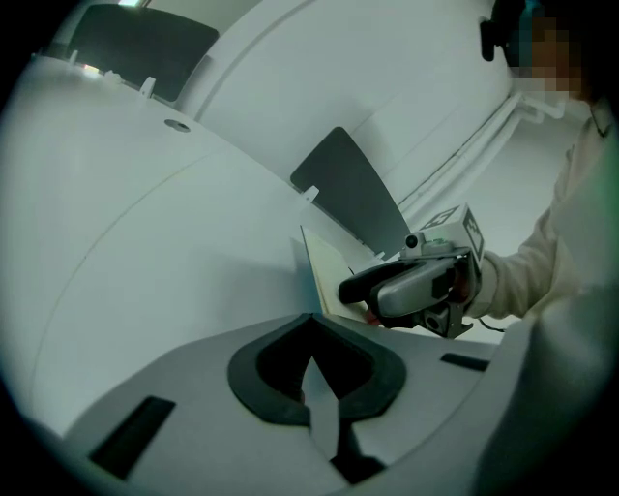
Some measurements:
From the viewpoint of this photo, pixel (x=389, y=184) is 67.4 cm away.
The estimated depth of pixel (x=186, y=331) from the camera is 8.3 cm.
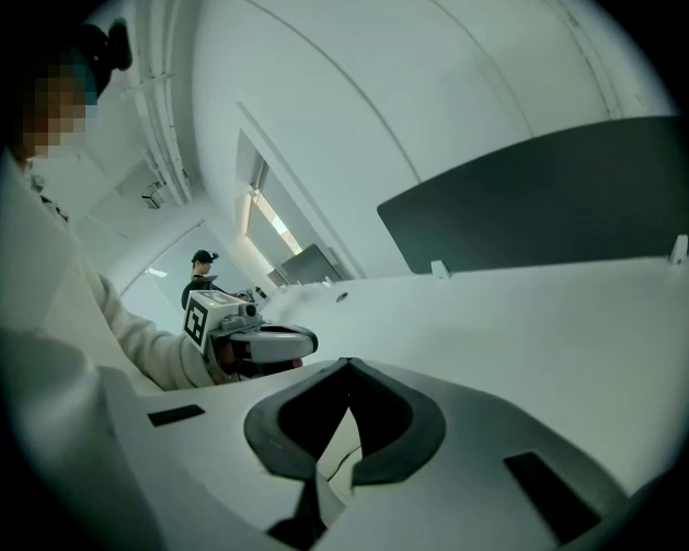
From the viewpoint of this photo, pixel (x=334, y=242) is 80.1 cm away.
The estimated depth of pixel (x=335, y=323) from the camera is 59.5 cm.
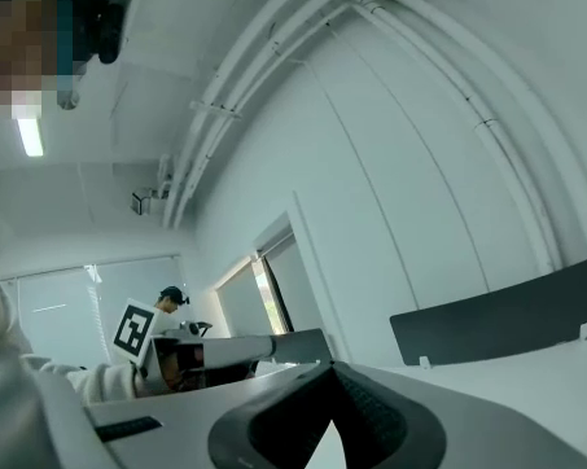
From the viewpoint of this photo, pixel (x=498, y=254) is 47.4 cm away.
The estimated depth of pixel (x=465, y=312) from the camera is 45.8 cm.
